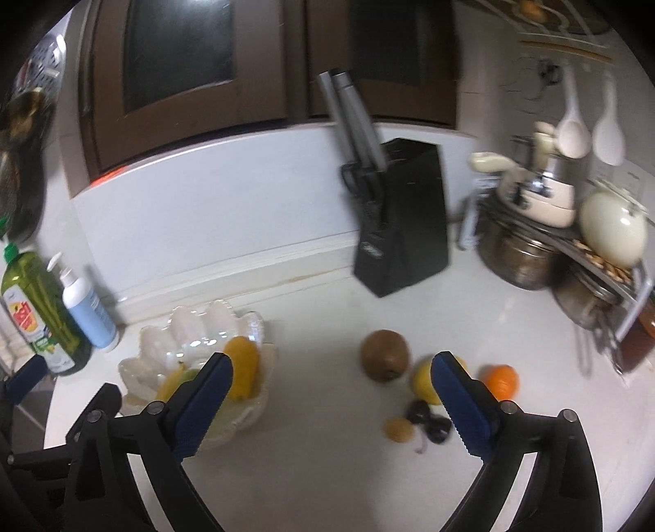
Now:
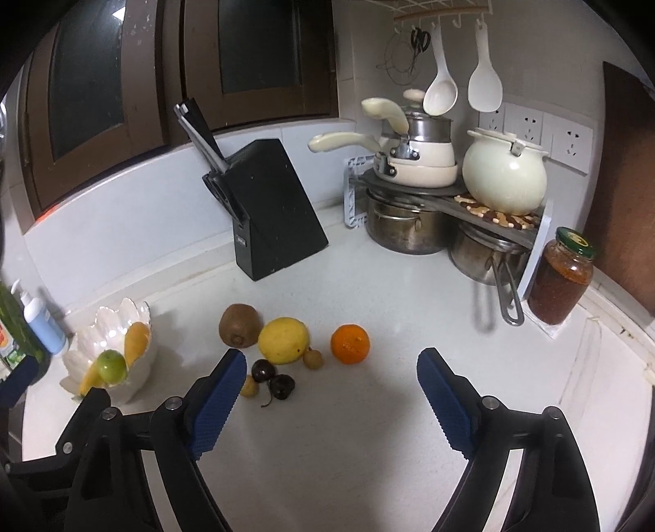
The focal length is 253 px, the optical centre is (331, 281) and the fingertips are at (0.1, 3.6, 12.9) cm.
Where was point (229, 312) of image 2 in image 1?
[378, 341]
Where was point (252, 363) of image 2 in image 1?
[404, 403]
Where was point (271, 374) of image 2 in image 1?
[427, 417]
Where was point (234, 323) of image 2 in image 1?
[388, 356]
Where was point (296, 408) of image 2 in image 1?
[452, 453]
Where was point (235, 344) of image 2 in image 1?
[383, 379]
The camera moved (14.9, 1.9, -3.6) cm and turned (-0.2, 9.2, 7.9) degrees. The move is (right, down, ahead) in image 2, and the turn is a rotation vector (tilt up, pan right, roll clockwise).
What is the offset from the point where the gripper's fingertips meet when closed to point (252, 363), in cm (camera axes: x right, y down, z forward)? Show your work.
In image 1: (404, 403)
Lens distortion: too large to triangulate
Depth ≈ 29.9 cm
Right of the camera ≈ -10.0 cm
Down from the camera ≈ 10.4 cm
Offset = (right, down, depth) - fingertips = (-10.0, 10.4, 29.9) - (0.1, 3.6, 12.9) = (-10.1, 6.8, 17.0) cm
Between the fingers? no
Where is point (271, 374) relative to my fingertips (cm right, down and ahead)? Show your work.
In image 1: (427, 417)
Lens distortion: too large to triangulate
Depth ≈ 26.7 cm
Right of the camera ≈ -6.8 cm
Down from the camera ≈ 10.5 cm
Offset = (right, down, depth) - fingertips = (-6.8, 10.5, 26.7) - (0.1, 3.6, 12.9) = (-6.9, 6.9, 13.8) cm
Between the fingers? no
